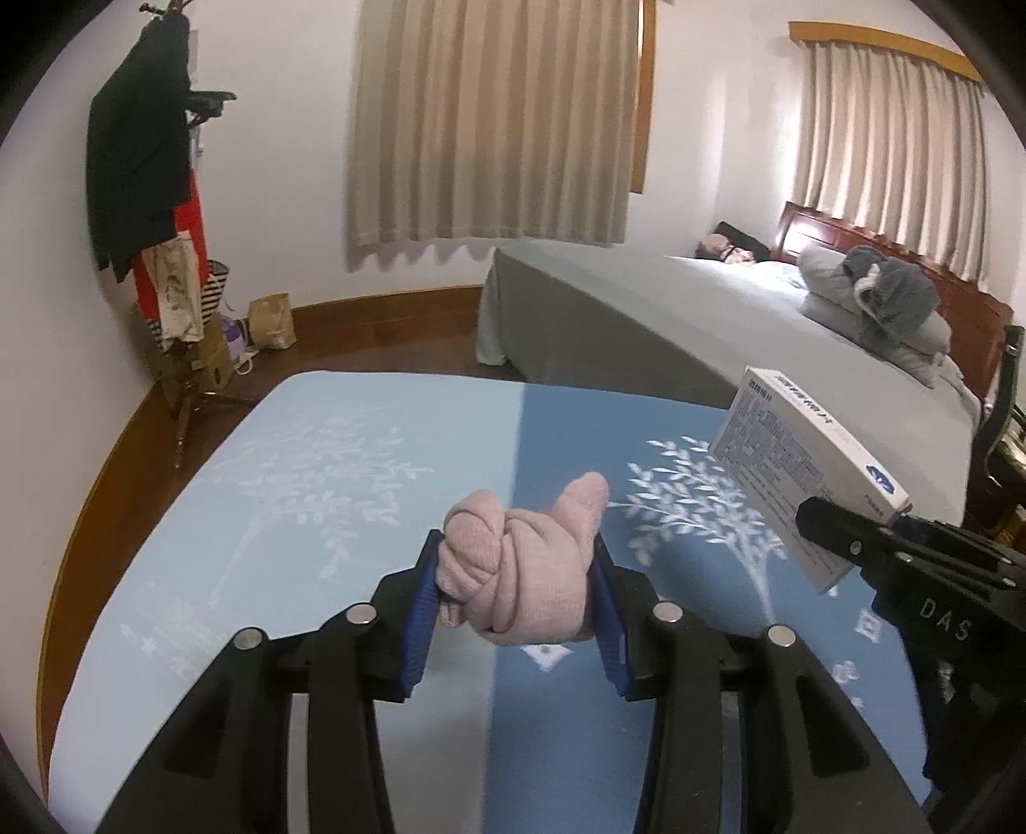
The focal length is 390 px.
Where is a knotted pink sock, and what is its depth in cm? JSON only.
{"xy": [511, 577], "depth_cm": 9.4}
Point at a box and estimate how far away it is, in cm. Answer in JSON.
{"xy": [778, 444], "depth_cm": 15.4}
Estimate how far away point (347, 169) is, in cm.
138.5
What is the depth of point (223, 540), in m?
0.21
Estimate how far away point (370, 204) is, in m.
1.50
